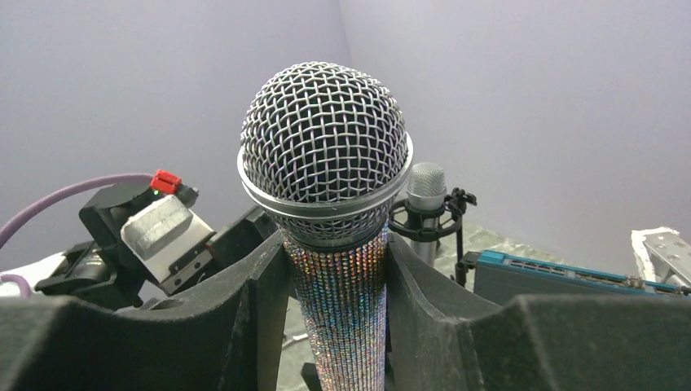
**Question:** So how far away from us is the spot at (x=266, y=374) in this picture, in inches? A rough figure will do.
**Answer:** About 4 in

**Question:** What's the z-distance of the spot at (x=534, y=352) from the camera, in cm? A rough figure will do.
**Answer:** About 3 cm

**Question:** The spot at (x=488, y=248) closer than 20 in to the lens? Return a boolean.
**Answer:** False

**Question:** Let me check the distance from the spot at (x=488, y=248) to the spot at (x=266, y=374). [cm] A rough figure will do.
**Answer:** About 80 cm

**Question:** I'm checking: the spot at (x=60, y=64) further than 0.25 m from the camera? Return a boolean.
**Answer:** True

